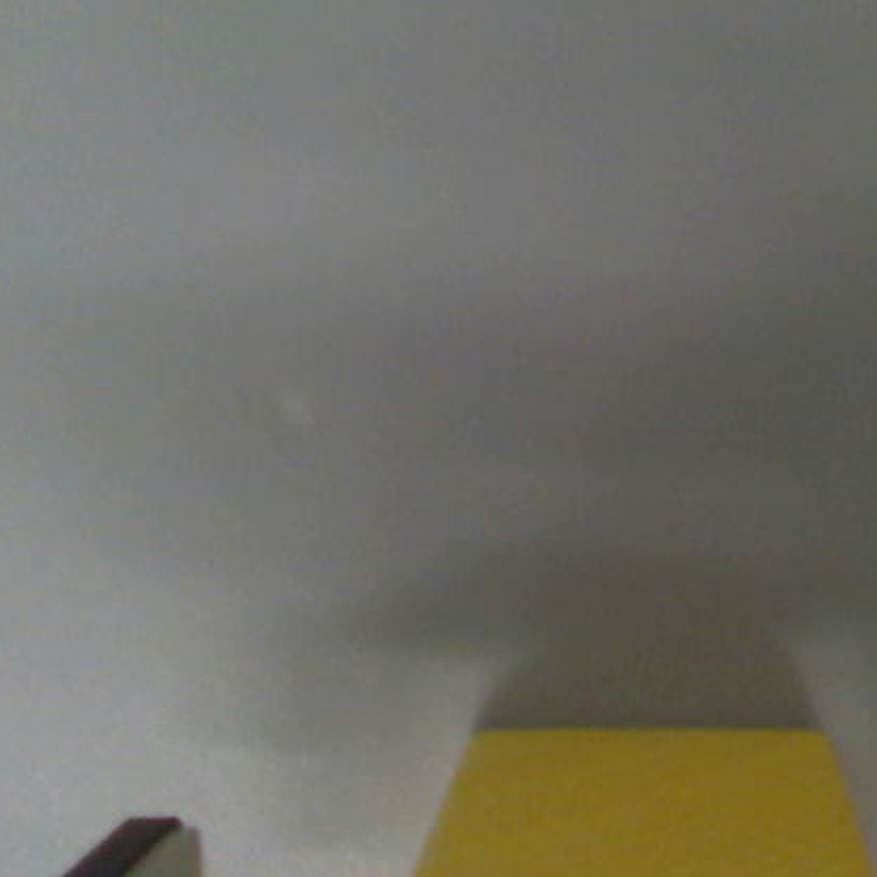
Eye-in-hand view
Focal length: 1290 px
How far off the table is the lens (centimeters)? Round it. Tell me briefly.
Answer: The camera is at 16 centimeters.
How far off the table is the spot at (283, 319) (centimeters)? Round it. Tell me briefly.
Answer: It's 0 centimeters up.
